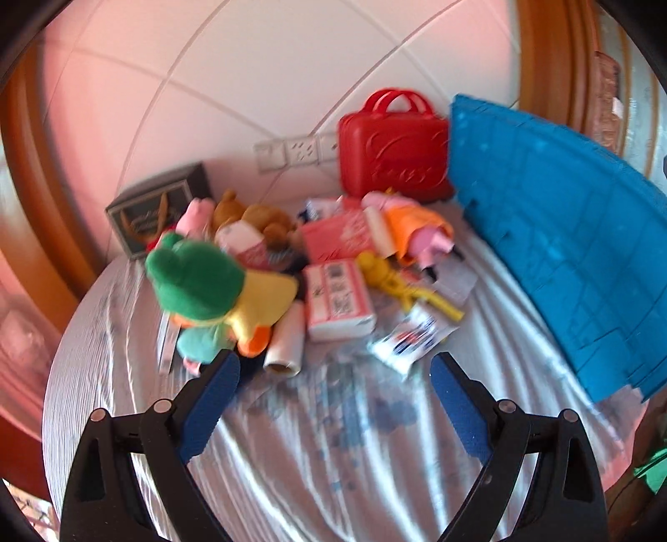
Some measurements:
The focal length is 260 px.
[request] How far is the orange dress at (415, 225) to the yellow toy at (392, 279)? Round it. Answer in a sentence.
[reply] A string stretched from the orange dress to the yellow toy would measure 9 cm.
[request] How far is the dark box at (161, 213) to the red carry case at (392, 146)? Round it. Answer in a sentence.
[reply] A string stretched from the dark box to the red carry case would measure 53 cm.
[request] the white roll how wide
Round it. Answer in a sentence.
[reply] The real width of the white roll is roughly 4 cm.
[request] Need depth of the red carry case from the camera. Round it. Answer in a sentence.
[reply] The red carry case is at a depth of 47 cm.
[request] Give me the longest visible dimension of the white roll. Round it. Answer in a sentence.
[reply] Measured end to end, the white roll is approximately 10 cm.
[request] depth of the yellow toy
Round it. Answer in a sentence.
[reply] From the viewpoint of this photo, the yellow toy is 40 cm away.
